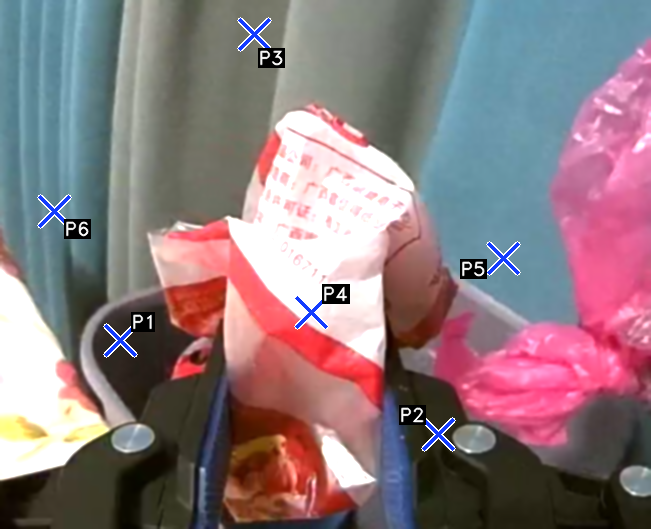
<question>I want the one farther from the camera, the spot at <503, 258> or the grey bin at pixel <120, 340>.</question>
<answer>the spot at <503, 258></answer>
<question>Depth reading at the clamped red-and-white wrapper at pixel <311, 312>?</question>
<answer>approx. 98 mm</answer>
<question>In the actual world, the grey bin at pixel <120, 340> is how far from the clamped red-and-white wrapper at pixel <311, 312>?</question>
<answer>approx. 196 mm</answer>
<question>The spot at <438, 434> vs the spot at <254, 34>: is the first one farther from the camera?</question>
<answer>nope</answer>
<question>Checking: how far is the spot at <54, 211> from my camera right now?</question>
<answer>approx. 691 mm</answer>
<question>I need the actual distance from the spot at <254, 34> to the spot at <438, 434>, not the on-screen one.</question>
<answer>approx. 359 mm</answer>
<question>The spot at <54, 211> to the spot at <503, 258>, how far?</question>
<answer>approx. 601 mm</answer>
